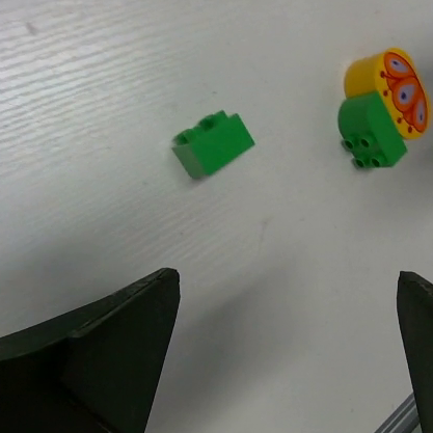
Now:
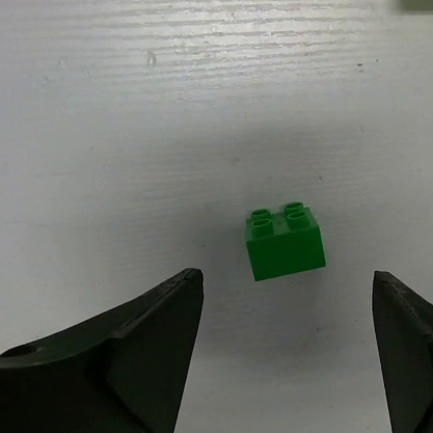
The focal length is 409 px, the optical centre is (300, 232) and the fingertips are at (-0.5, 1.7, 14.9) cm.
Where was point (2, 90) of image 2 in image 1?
out of view
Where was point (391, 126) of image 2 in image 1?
[248, 35]
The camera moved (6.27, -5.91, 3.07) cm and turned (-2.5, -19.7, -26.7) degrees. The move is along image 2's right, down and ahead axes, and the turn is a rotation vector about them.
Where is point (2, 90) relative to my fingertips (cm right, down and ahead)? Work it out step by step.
Match in image 1: out of view, so can't triangulate
Estimated depth ≈ 16.8 cm
Right of the camera ≈ -12.4 cm
Down from the camera ≈ -5.9 cm
From the fingertips = (right, down, depth) − fingertips = (-12.4, -5.9, 16.8) − (-0.5, 1.7, 14.9) = (-11.9, -7.6, 1.9) cm
Between the fingers? no
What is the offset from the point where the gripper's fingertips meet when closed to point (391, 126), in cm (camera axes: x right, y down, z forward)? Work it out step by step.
Match in image 1: (248, 35)
Lens distortion: small
With the camera's turn undone = (248, 35) rotated by (2.5, 19.7, 26.7) degrees = (493, 33)
Parallax in x = 493 − 391 = 102 px
Pixels from centre = 493 − 300 = 193 px
Depth = (focal length × move right − pixels from centre × move ahead) ÷ parallax = (409 × 6.27 − 193 × 3.07) ÷ 102 = (2564.43 − 592.51) ÷ 102 = 1971.92 ÷ 102 = 19.3 cm
Right of the camera = (x − centre x) × depth ÷ focal length = (391 − 300) × 19.3 ÷ 409 = 4.3 cm
Down from the camera = (y − centre y) × depth ÷ focal length = (126 − 232) × 19.3 ÷ 409 = -5.0 cm
From the fingertips = (right, down, depth) − fingertips = (4.3, -5.0, 19.3) − (-0.5, 1.7, 14.9) = (4.8, -6.7, 4.4) cm
Between the fingers? no
